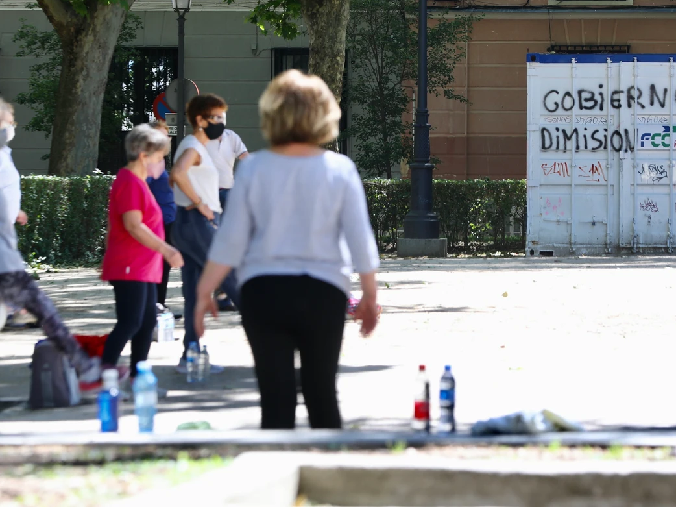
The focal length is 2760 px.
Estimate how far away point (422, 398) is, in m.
12.266
